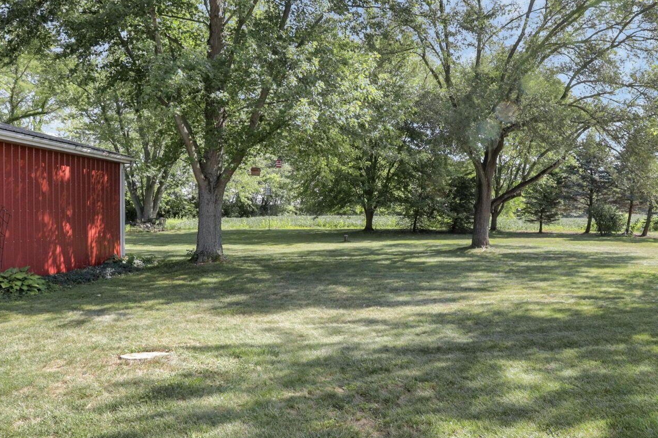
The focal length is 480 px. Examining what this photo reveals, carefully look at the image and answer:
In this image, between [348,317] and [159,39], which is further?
[159,39]

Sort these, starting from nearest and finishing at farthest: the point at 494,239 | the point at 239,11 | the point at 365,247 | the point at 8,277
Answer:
the point at 8,277, the point at 239,11, the point at 365,247, the point at 494,239

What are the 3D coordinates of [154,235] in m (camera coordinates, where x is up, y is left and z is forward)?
(-0.87, 8.88, 27.21)

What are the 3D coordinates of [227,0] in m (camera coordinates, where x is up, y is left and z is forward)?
(4.69, 2.09, 10.92)

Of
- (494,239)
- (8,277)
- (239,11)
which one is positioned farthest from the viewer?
(494,239)

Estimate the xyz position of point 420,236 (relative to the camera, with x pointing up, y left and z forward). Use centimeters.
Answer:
(-94, -504, 2562)

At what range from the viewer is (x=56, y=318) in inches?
270

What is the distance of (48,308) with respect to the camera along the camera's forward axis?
762cm

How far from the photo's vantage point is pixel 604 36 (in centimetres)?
1432

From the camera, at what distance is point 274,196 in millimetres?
49375

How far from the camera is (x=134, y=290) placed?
30.1 feet

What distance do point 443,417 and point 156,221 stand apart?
1230 inches

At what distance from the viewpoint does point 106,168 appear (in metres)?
12.8

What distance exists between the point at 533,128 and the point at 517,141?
2.46m

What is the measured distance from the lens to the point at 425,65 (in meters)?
19.6

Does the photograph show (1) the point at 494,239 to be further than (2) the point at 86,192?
Yes

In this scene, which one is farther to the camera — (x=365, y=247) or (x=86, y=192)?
(x=365, y=247)

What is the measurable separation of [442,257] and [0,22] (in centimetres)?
1161

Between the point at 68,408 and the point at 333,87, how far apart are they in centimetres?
806

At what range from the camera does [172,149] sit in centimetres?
1664

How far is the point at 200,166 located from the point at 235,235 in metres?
14.4

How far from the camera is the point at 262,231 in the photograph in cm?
3071

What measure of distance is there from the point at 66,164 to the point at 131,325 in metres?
6.25
